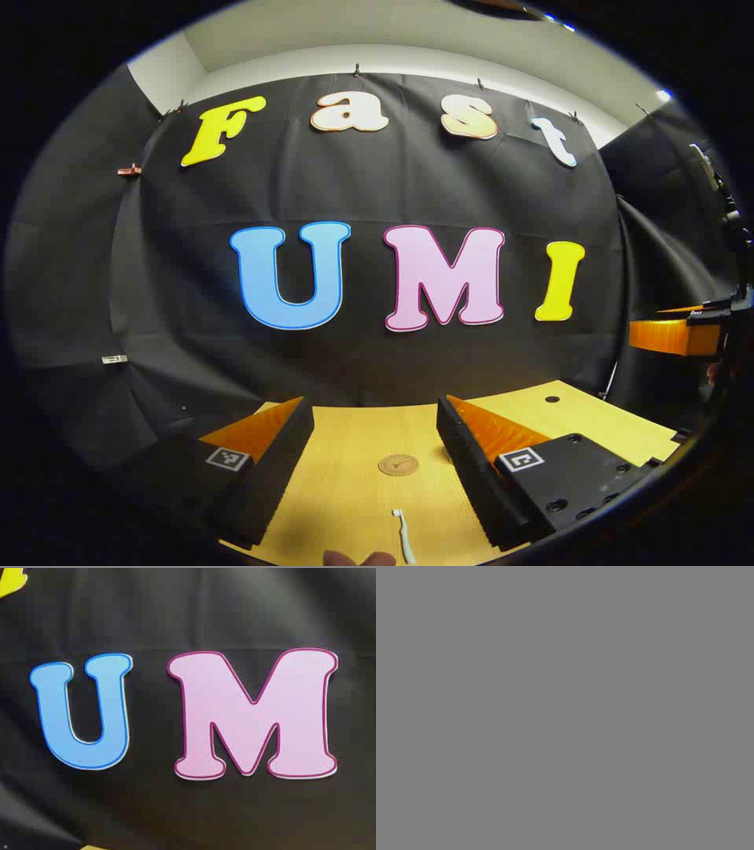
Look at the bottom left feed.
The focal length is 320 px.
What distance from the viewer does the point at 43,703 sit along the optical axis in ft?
2.587

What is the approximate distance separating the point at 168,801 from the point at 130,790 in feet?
0.350

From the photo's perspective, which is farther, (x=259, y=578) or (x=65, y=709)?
(x=65, y=709)

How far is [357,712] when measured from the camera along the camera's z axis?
55.2 centimetres

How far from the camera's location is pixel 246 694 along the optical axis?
626mm

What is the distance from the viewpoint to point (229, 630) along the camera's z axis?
0.622m

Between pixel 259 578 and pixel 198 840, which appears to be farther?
pixel 198 840

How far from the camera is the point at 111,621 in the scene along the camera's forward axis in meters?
0.708

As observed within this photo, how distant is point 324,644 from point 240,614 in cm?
18.6

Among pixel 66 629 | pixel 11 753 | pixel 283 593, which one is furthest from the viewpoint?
pixel 11 753

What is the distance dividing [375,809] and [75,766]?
2.486 ft

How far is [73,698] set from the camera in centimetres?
76.5

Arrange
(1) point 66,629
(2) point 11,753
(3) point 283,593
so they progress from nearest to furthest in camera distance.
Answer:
(3) point 283,593
(1) point 66,629
(2) point 11,753

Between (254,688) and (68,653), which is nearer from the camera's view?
(254,688)

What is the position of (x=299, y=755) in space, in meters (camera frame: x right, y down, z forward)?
(0.228, 0.111, 0.607)

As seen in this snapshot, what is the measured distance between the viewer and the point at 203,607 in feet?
2.075

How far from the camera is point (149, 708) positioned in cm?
70.3

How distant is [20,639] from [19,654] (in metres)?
0.044

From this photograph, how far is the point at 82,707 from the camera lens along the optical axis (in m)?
0.759

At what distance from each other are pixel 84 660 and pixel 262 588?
456 millimetres

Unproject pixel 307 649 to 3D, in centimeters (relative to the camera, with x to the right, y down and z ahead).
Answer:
(23.1, -13.8, 57.3)

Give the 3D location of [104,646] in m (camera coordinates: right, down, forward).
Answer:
(-0.209, -0.168, 0.721)

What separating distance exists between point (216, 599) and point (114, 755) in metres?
0.471
